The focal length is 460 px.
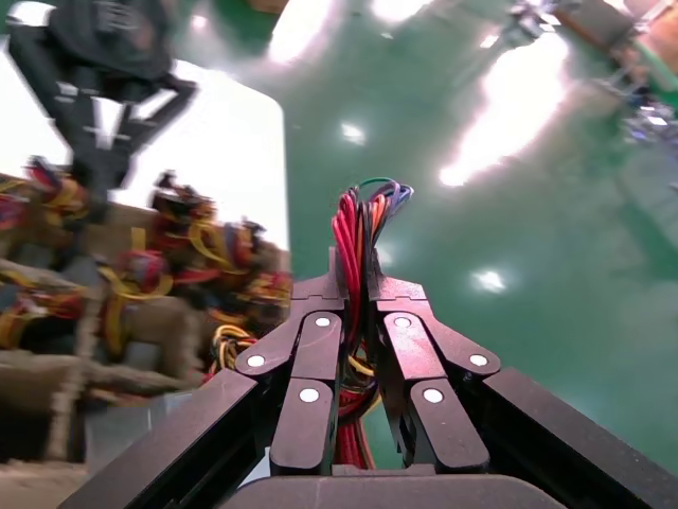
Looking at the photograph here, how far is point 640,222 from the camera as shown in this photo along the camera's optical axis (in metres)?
4.54

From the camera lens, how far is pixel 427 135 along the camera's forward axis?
3239mm

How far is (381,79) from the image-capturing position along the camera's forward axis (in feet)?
10.90

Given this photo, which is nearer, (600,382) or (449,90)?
(600,382)

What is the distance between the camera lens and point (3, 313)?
0.36m

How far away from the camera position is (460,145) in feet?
11.17

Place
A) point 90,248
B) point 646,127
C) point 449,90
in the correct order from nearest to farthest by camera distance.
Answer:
point 90,248 → point 449,90 → point 646,127

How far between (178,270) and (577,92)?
21.820ft

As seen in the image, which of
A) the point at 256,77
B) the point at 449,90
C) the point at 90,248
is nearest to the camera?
the point at 90,248

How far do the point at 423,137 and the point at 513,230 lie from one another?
0.88 metres

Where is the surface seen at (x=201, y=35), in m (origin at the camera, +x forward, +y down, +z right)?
(2.475, -1.185, -0.744)

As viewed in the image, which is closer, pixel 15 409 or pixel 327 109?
pixel 15 409

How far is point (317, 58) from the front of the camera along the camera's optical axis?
298.7 cm

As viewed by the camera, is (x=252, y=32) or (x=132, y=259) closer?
(x=132, y=259)

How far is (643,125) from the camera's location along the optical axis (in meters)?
6.30

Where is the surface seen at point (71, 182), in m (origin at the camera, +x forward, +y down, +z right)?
(0.414, -0.066, -0.246)

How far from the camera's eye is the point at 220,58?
8.056 feet

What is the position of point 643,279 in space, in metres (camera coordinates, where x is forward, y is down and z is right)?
(3.829, 0.203, 2.479)

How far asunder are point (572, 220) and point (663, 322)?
39.70 inches

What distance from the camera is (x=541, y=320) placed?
2759 millimetres

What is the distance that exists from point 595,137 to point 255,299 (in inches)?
229.31

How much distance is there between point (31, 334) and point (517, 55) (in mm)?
5990

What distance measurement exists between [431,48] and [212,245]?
419.0cm
